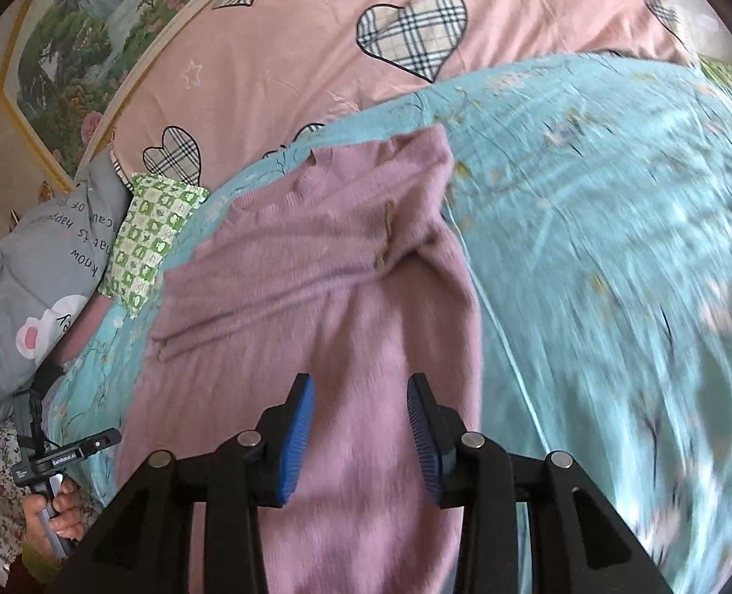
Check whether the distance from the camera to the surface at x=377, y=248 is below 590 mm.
Yes.
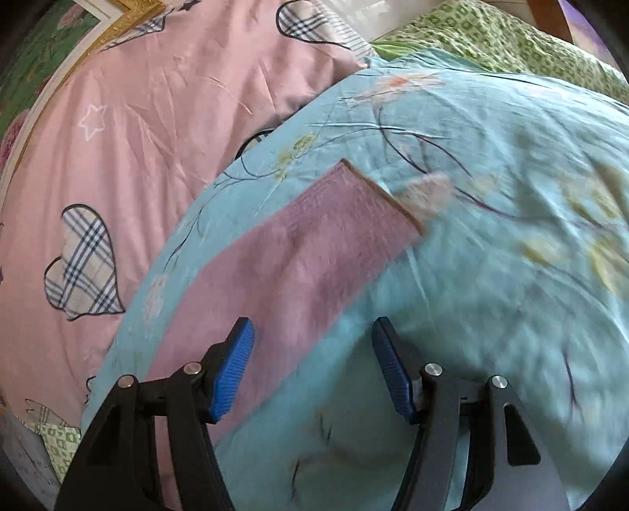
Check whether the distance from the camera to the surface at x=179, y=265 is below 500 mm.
Yes.
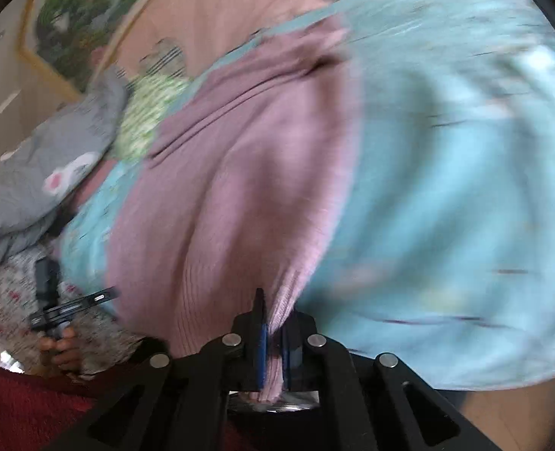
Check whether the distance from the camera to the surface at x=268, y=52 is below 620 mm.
Yes.
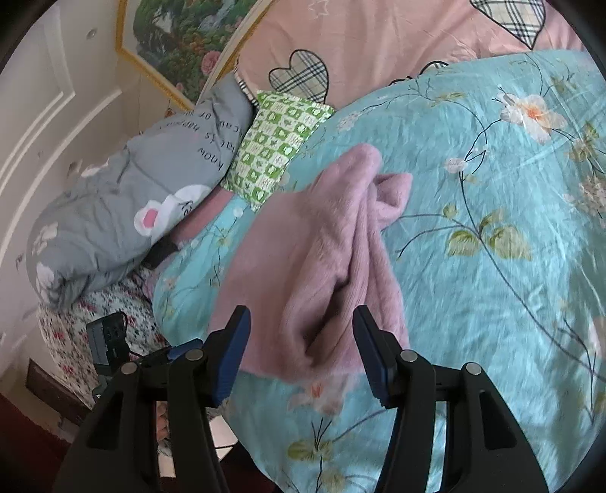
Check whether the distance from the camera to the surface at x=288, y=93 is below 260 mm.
No.
